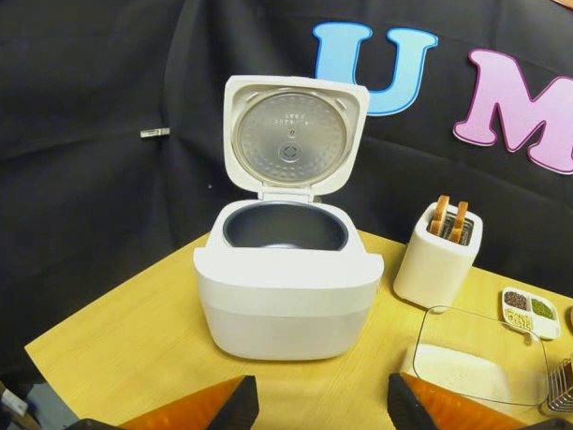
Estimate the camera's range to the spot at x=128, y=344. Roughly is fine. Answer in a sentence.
The depth at the spot at x=128, y=344 is 39 centimeters.
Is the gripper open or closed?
The gripper is open, with a wide gap between its fingers.
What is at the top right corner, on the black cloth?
A pink letter M
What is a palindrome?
A palindrome is a word or phrase that reads the same forwards and backwards.
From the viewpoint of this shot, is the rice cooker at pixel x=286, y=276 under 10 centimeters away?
No.
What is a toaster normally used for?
Browning slices of bread
